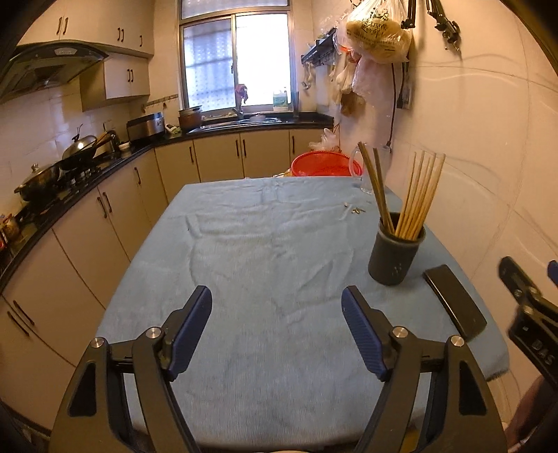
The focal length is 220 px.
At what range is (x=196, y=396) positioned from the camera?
184 millimetres

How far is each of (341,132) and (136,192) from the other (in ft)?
4.804

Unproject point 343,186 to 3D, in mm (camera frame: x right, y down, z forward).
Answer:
(212, -143, 647)

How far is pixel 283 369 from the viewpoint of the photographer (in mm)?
221

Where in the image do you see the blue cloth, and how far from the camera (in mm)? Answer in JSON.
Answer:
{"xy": [261, 250], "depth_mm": 410}

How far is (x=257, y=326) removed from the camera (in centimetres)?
27.6

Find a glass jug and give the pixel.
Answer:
[365,181]

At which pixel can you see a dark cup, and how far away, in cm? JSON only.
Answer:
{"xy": [396, 255], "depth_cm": 28.6}

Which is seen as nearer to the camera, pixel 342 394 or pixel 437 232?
pixel 342 394

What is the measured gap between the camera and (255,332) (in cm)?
26.8

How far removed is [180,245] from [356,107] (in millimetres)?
1134

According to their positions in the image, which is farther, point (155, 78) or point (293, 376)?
point (155, 78)

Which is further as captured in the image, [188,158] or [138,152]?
[188,158]

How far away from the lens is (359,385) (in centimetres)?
19.2

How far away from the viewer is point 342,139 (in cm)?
131.5

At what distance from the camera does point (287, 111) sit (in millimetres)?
1866

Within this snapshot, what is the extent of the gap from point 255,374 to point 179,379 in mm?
98

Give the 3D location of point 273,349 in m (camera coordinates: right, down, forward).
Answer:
(-0.004, 0.151, 0.245)

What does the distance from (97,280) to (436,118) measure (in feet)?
5.151

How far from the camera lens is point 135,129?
1.307 m
